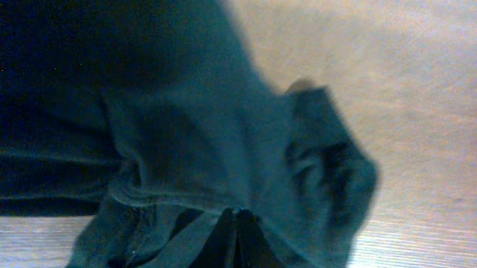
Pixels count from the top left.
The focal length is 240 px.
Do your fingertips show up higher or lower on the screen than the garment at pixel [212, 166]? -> lower
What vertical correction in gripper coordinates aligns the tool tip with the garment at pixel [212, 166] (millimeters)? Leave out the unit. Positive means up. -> -35
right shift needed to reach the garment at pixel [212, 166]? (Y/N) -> N
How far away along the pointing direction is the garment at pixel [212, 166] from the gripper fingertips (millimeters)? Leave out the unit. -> 96
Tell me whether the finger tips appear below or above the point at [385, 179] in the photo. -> below
